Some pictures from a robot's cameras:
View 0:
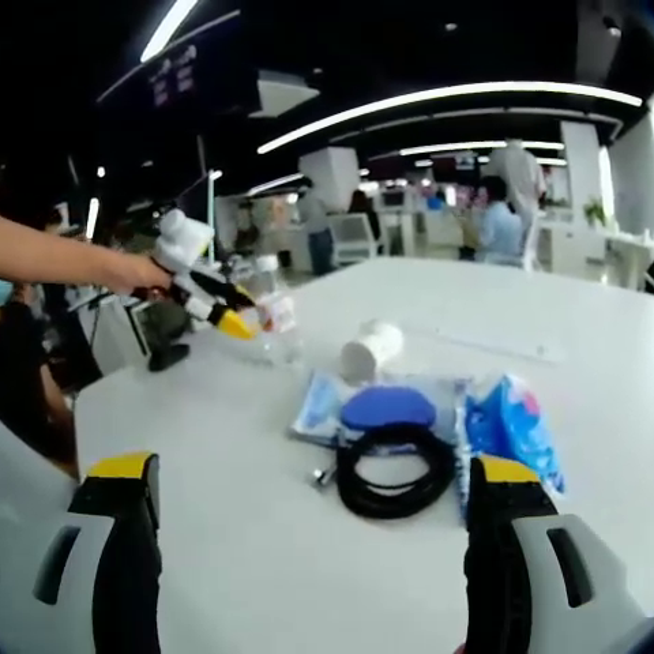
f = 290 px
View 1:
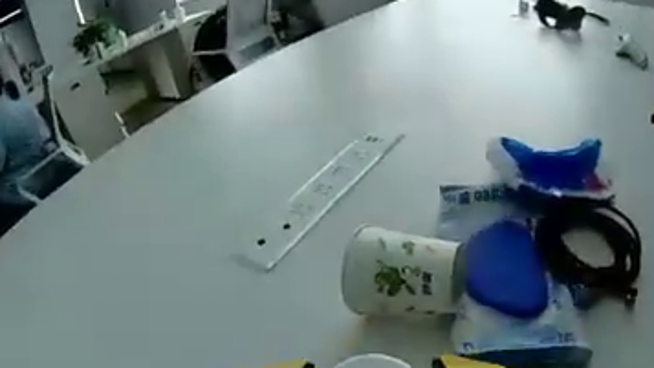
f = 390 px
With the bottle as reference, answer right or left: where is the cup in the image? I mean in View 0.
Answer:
right
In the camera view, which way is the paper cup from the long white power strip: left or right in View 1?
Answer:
right
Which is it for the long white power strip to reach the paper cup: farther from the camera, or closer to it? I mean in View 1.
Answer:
closer
